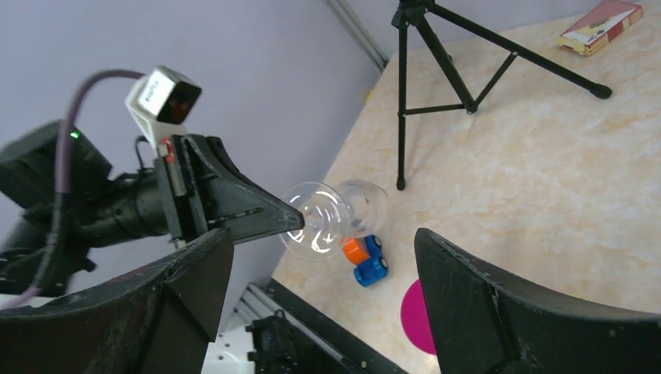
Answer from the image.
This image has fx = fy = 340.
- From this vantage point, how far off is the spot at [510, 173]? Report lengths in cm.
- 54.9 cm
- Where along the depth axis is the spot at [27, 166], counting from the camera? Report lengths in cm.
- 25.6 cm
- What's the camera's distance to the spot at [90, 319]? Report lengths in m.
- 0.060 m
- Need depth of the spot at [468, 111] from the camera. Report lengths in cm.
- 64.1 cm
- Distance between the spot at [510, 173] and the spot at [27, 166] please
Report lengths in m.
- 0.604 m
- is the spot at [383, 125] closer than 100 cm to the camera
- yes
